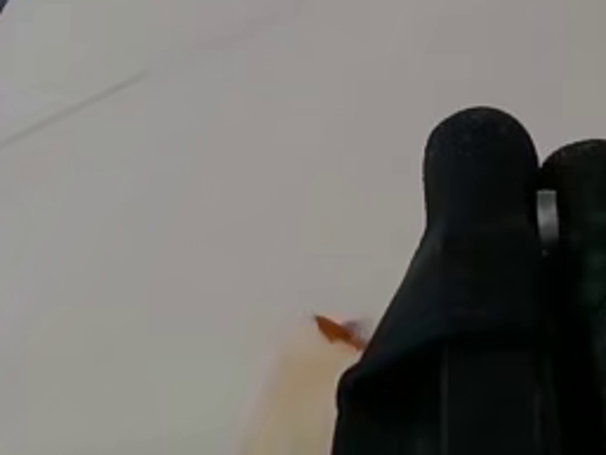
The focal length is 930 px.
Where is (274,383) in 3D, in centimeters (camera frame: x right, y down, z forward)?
(-0.6, 3.9, 24.7)

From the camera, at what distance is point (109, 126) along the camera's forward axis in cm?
46.0

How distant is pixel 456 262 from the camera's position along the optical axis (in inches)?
2.87

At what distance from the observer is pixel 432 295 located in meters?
0.070

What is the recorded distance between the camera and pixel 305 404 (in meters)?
0.235

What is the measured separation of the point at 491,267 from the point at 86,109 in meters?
0.451

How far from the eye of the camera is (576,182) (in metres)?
0.088

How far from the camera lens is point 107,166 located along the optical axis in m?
0.438

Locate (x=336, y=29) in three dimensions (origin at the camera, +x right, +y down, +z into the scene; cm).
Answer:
(1.2, -7.1, 33.2)

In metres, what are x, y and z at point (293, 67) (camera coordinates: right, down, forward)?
(-0.003, -0.059, 0.342)

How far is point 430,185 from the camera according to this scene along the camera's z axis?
91mm

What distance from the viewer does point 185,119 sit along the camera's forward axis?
39.6cm

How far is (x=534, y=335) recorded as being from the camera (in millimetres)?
65
